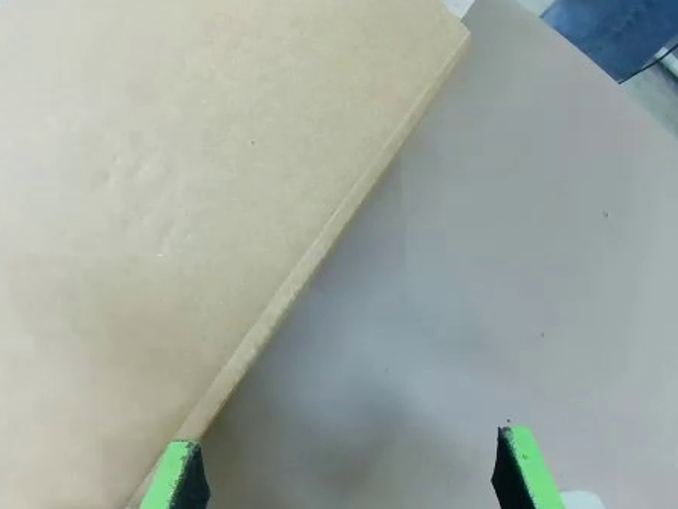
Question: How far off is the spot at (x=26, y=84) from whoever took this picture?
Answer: About 12.6 cm.

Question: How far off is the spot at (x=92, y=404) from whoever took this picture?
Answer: About 13.3 cm.

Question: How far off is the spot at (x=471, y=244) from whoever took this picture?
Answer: About 28.4 cm.

